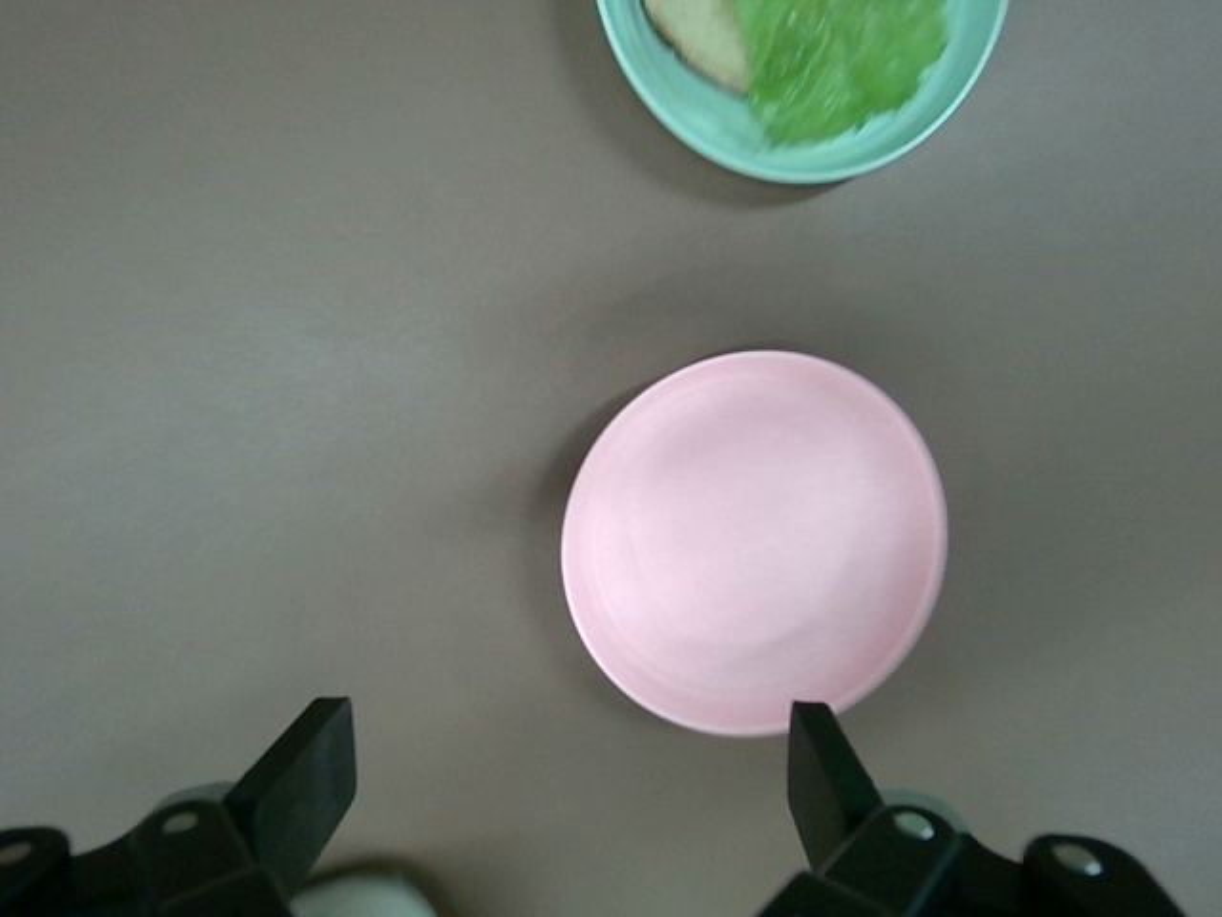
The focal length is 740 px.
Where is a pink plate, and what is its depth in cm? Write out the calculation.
Location: (753, 554)
Edges: (564, 543), (946, 543)
Apparent size = 946 - 564 = 382 px
True size: about 19.9 cm
Distance from the camera = focal length * true size / apparent size = 740 * 19.9 / 382 = 38.5 cm
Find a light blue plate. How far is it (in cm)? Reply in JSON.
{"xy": [711, 119], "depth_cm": 35.8}
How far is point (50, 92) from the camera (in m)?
0.329
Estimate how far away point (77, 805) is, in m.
0.380
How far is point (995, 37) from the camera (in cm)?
35.1
